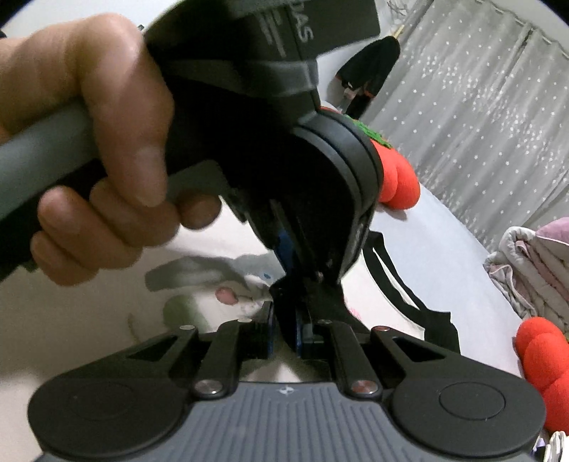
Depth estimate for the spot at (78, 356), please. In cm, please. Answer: about 9.8 cm
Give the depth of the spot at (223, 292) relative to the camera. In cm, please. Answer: about 17.7 cm
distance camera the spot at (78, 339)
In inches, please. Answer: about 4.1 in
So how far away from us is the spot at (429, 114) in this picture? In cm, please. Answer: about 196.6 cm
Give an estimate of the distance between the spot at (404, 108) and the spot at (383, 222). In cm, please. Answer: about 228.8 cm
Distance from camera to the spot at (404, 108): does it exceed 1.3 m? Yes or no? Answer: yes
